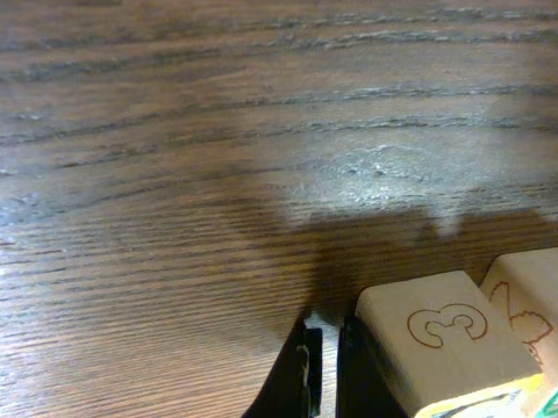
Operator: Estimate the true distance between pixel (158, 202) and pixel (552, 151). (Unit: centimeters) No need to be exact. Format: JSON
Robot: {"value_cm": 8}
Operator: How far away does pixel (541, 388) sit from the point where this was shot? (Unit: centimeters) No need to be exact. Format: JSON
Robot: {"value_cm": 8}
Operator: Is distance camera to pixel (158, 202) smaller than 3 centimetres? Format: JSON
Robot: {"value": false}
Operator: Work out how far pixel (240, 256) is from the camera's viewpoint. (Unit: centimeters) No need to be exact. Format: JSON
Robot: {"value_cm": 8}
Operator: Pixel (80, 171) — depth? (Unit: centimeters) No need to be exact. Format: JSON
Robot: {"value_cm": 6}
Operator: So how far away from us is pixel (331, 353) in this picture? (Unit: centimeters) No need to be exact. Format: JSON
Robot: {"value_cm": 10}
